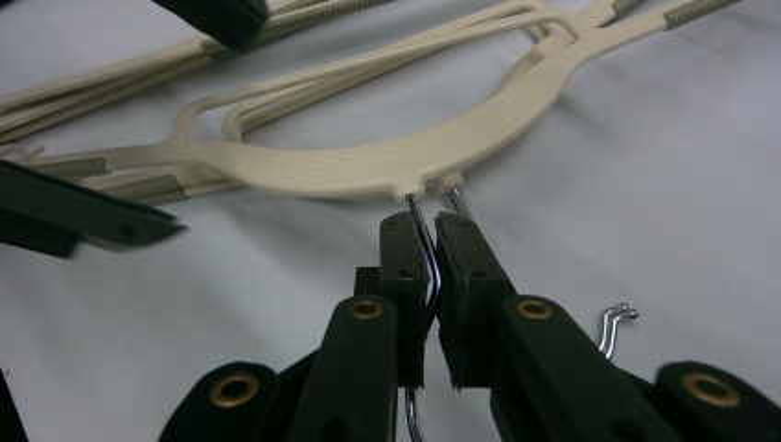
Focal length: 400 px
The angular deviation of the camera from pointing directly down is 26 degrees.
